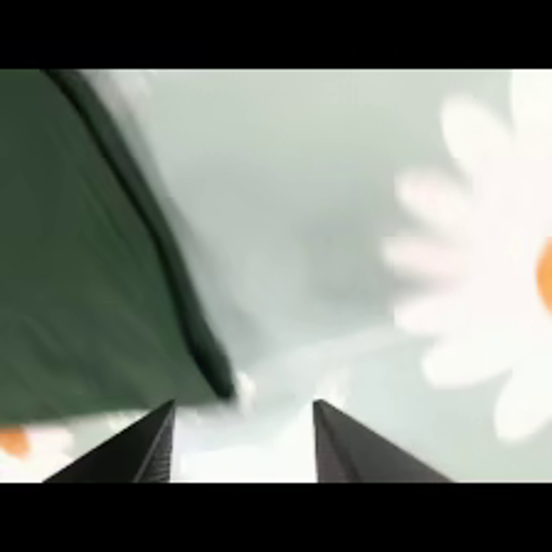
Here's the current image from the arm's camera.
Camera distance of the surface at column 363, row 311?
Answer:
19.0 cm
Compared with the surface at column 341, row 107, is the surface at column 215, row 205 closer to the camera?
Answer:
no
camera to the surface at column 447, row 227 distance pls
Answer:
16.4 cm
Distance from camera: which is greater, the surface at column 397, row 134 or the surface at column 223, row 400?
Answer:
the surface at column 223, row 400
Depth to the surface at column 215, row 188, please.
Answer:
19.8 cm
How far would I have to move to get from the surface at column 447, row 227 to the surface at column 363, row 311 in a straight line?
Answer:
4.0 cm
